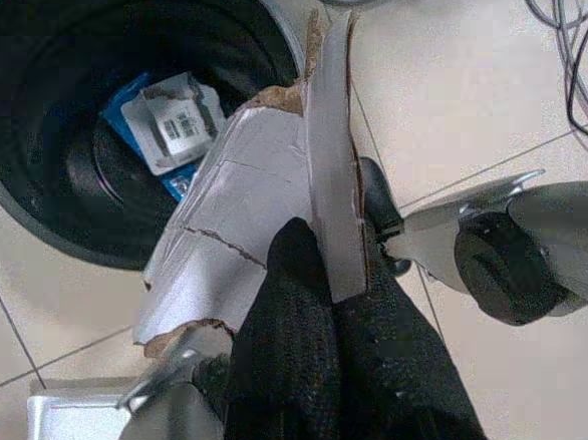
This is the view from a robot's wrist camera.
Now determine: the spot at pixel (509, 151) or the spot at pixel (83, 109), which is farther from the camera? Return JSON.
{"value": "spot at pixel (509, 151)"}

How far apart are the spot at pixel (184, 376) and the spot at pixel (456, 16) in real space, point to point, in centimetres? Return JSON.
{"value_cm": 63.3}

Of the spot at pixel (268, 47) and the spot at pixel (387, 54), which lies nearer to the camera? Return JSON.
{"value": "spot at pixel (268, 47)"}

Now determine: the spot at pixel (167, 379) or the spot at pixel (456, 16), which is farther from the camera? Return JSON.
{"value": "spot at pixel (456, 16)"}

What's the camera's distance to the spot at pixel (184, 376), in centimetres? Return JSON.
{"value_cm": 27.9}

